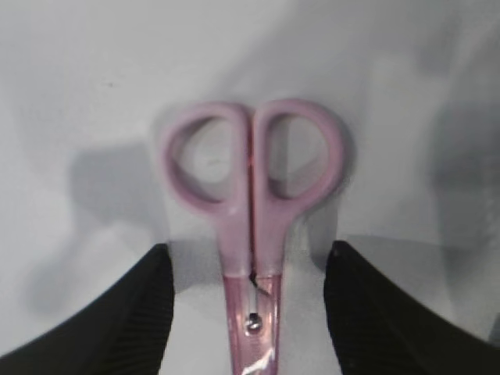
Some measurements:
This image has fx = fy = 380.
> Could you estimate how far the pink plastic scissors seen at 252,195 is from the fingertips of the gripper? In centimetres, please.
1.9
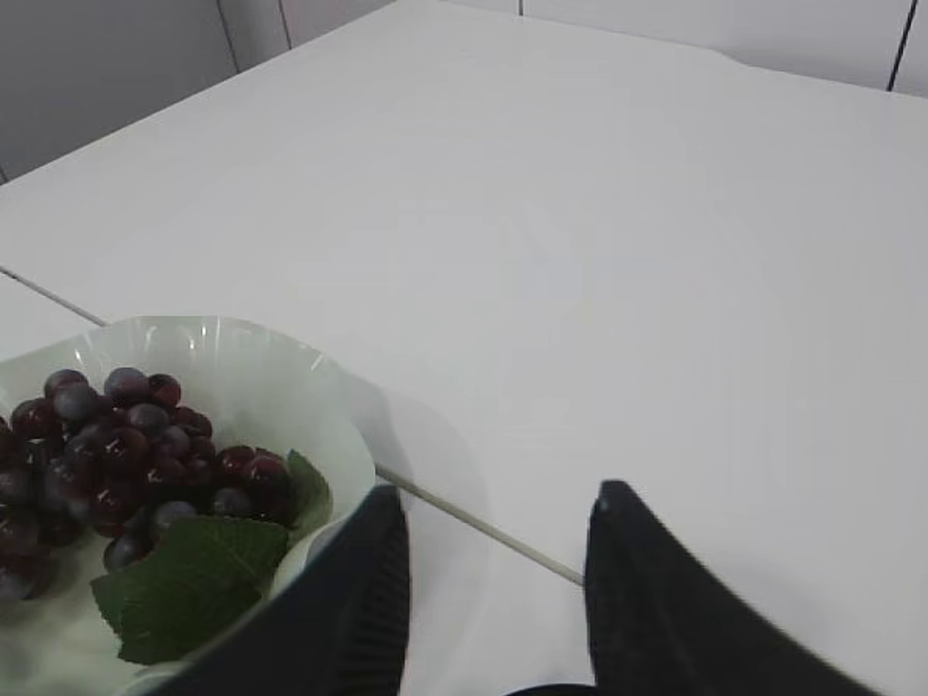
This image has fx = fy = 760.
> Could you estimate how far the grapes seen at 109,458 is from the fingertips of the gripper? In centimetres, please.
24.4
